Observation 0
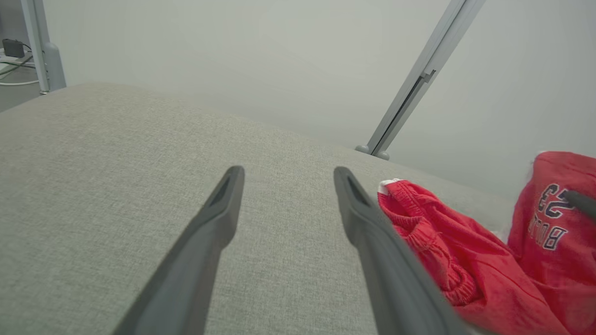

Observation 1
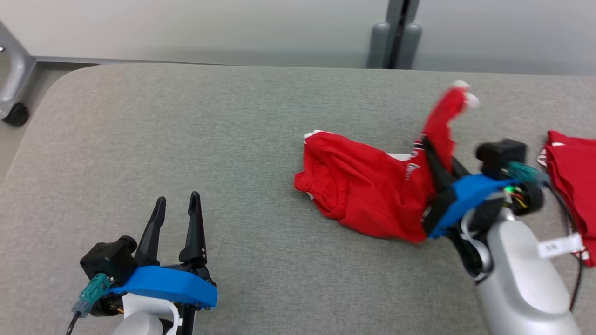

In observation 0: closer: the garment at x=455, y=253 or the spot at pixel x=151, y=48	the garment at x=455, y=253
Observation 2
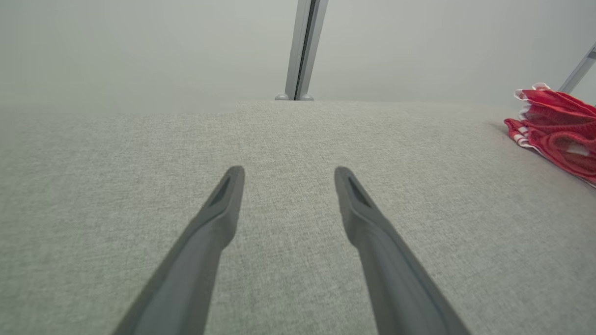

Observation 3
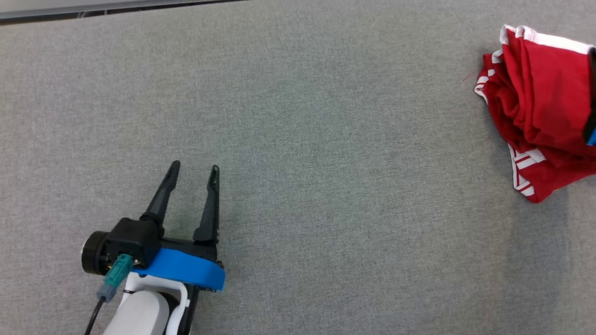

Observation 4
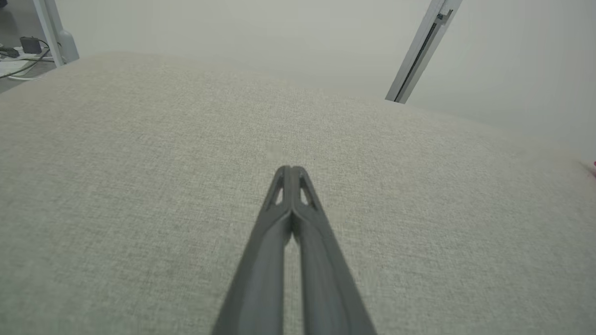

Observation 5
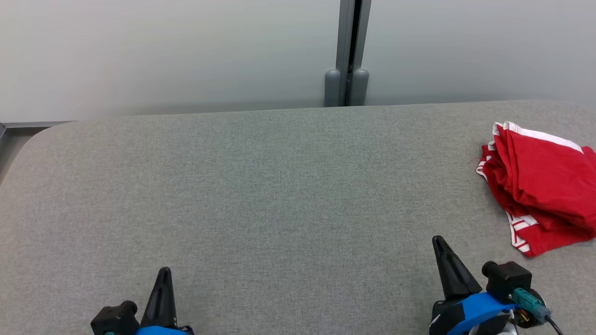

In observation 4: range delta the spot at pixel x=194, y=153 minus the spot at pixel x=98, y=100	-1.5in
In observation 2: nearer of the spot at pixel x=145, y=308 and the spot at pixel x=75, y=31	the spot at pixel x=145, y=308
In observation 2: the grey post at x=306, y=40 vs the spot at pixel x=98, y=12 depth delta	6.0in
